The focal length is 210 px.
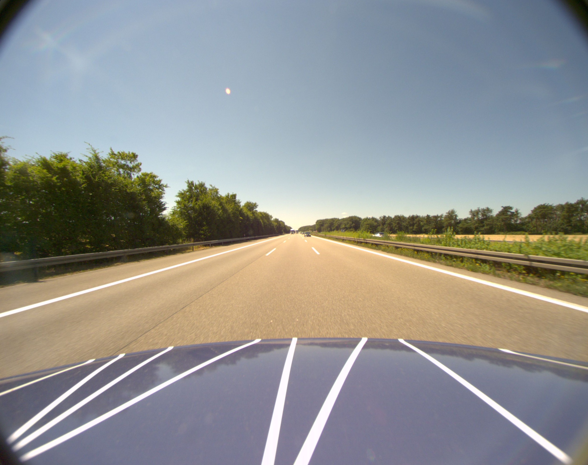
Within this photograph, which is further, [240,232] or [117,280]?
[240,232]

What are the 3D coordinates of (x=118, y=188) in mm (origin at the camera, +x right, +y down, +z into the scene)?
(-12569, -3279, 14657)

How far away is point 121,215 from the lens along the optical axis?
14.4 metres

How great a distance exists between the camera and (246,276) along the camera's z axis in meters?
7.89

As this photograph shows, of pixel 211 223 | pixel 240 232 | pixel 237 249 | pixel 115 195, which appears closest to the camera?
pixel 115 195

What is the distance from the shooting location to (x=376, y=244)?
18.1 metres

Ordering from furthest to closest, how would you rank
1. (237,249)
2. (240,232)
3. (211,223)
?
(240,232) → (211,223) → (237,249)

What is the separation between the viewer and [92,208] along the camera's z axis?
1285 centimetres

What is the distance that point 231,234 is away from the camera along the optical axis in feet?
114

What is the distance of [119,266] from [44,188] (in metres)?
4.93

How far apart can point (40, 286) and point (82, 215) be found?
6246mm

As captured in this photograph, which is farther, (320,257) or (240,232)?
(240,232)

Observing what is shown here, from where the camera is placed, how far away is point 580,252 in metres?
5.18

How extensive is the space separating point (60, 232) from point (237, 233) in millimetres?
27704

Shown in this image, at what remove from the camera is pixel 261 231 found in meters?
63.6

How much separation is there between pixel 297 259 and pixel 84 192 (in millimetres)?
13291

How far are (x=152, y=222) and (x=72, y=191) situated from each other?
595 cm

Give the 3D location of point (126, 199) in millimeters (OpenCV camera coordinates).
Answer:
(-12134, -2564, 14883)

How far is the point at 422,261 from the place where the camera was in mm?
9810

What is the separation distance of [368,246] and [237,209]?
32530 mm

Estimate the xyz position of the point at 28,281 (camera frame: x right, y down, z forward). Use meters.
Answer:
(-10.85, 1.88, 8.41)

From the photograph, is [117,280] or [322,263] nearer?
[117,280]

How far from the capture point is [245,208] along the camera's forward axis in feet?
163
